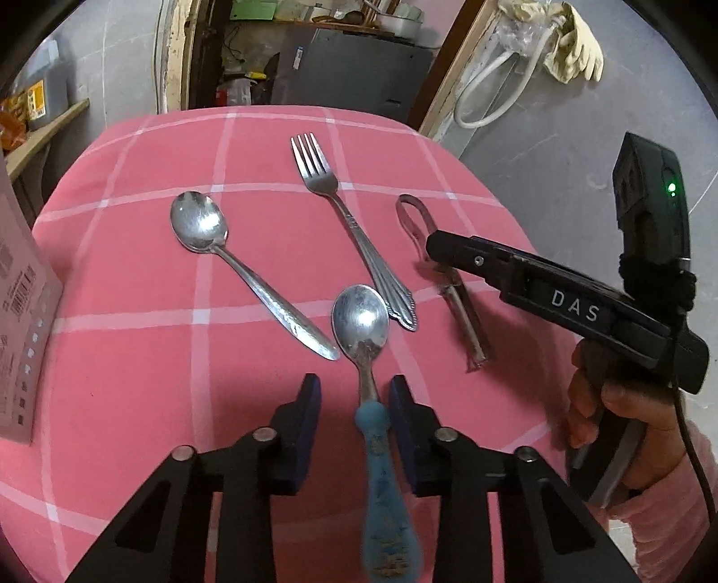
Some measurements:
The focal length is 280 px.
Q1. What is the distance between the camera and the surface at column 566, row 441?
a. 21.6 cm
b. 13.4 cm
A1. b. 13.4 cm

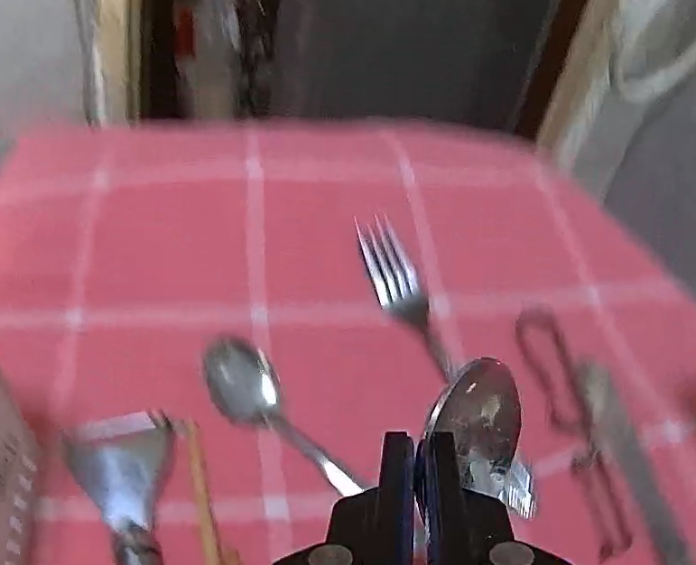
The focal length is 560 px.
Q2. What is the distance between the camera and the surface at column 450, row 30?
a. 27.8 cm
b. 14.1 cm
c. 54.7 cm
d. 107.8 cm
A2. d. 107.8 cm

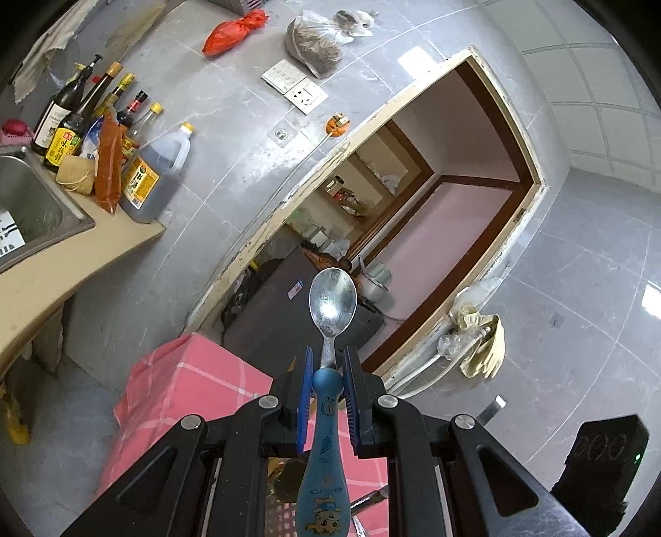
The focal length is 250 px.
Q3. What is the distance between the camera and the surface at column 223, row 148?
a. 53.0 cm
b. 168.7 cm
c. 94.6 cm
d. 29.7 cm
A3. a. 53.0 cm

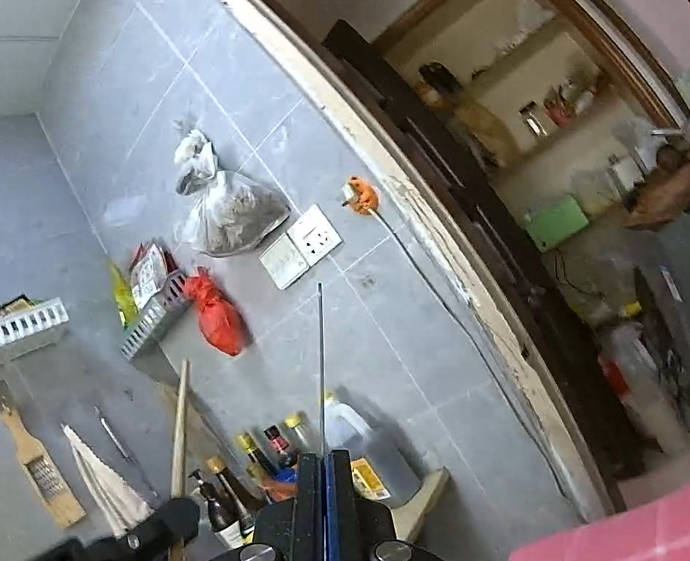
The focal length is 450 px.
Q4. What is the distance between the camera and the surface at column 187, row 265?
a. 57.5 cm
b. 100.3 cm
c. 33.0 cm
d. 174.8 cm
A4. b. 100.3 cm

